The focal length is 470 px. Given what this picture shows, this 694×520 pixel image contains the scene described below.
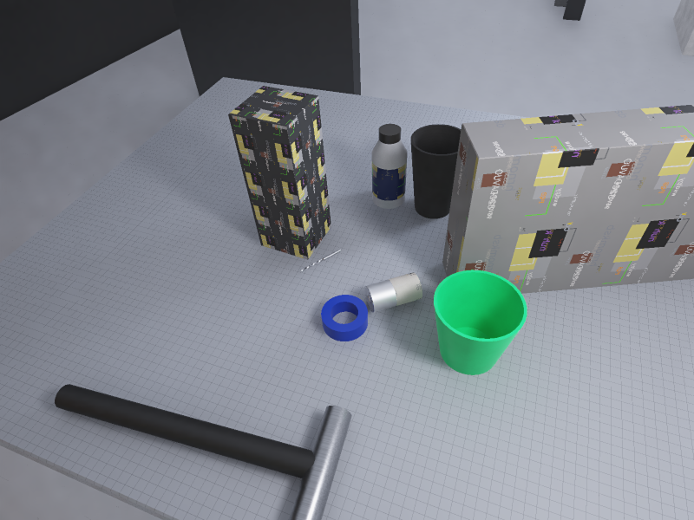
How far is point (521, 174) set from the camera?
43.8 centimetres

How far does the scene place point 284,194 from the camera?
1.821 feet

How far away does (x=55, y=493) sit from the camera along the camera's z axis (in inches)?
42.41

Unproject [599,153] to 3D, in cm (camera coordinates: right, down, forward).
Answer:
(22.9, -9.7, 42.7)

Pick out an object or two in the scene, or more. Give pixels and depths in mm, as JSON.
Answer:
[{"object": "hammer", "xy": [229, 441], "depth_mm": 431}, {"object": "cup", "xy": [434, 168], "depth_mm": 598}, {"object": "battery", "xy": [393, 292], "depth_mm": 540}]

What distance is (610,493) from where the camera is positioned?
0.408 meters

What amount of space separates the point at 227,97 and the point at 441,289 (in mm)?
693

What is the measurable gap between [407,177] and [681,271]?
1.252 feet

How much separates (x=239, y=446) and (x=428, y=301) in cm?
26.8

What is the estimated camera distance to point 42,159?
81.72 inches

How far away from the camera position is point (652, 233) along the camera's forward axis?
0.507m

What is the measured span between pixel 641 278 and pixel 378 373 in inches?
13.33

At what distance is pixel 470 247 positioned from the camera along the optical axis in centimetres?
50.2

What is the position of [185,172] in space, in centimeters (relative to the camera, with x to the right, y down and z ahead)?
(-26.9, -14.6, 78.1)

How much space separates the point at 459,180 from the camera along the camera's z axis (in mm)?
493

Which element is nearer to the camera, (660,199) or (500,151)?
(500,151)

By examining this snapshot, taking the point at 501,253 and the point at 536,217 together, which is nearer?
the point at 536,217

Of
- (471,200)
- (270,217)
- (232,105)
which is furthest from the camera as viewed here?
(232,105)
